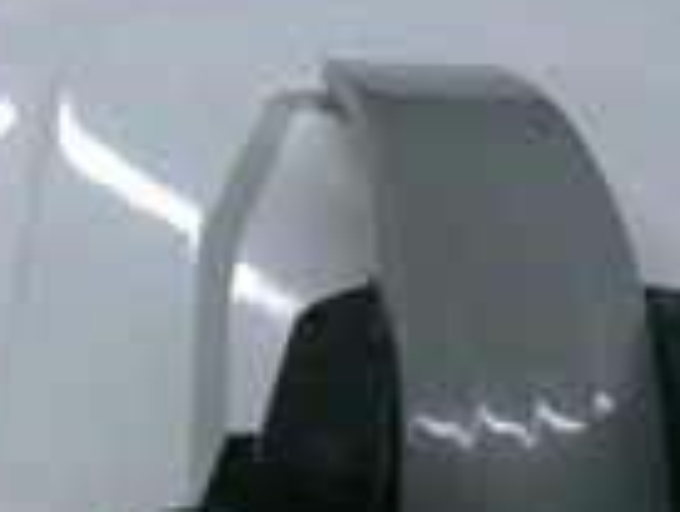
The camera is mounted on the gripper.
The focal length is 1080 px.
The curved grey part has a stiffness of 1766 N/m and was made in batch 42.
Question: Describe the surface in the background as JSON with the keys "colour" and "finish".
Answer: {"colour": "pale grey or white", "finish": "smooth and glossy"}

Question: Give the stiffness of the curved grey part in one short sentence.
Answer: The curved grey part has a stiffness of 1766 N/m.

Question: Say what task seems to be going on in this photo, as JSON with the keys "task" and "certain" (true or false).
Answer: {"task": "possibly reaching towards or taking hold of a curved grey part", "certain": false}

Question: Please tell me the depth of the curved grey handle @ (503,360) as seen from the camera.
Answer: approx. 93 mm

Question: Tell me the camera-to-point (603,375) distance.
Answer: approx. 92 mm

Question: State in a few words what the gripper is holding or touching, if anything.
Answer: Unclear; no grip plainly visible

